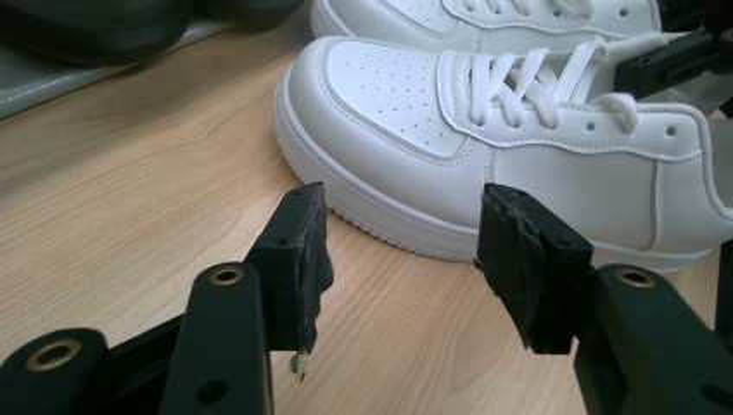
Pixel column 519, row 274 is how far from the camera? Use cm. The camera is 8.4 centimetres from pixel column 519, row 274.
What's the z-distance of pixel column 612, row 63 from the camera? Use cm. About 19.7 centimetres from the camera.
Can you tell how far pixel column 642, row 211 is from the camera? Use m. Depth: 0.176 metres.
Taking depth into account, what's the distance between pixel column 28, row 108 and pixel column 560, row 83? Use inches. They're about 10.1 inches apart.
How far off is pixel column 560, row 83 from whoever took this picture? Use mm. Somewhere near 181 millimetres.
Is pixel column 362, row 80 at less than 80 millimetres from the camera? no
